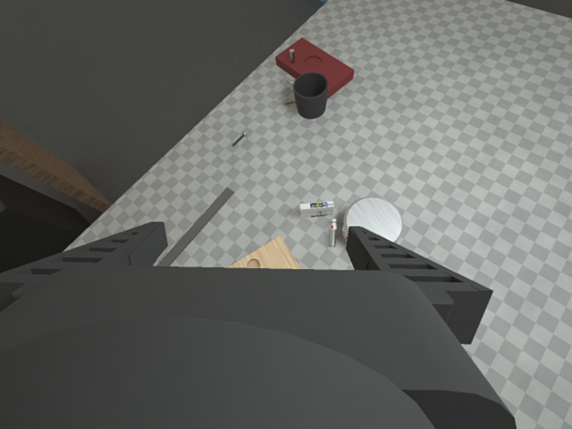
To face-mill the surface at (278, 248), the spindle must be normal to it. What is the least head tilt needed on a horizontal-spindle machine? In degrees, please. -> 90 degrees.
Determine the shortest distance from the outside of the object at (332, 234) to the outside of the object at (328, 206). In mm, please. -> 9 mm.
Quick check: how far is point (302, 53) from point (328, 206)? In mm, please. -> 363 mm.
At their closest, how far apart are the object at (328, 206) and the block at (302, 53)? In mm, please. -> 237 mm.
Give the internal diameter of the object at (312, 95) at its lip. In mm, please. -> 57 mm.
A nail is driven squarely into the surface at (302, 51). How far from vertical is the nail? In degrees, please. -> 0 degrees.
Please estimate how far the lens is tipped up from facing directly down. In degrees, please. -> 23 degrees.
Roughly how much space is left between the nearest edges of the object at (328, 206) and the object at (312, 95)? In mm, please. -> 190 mm.
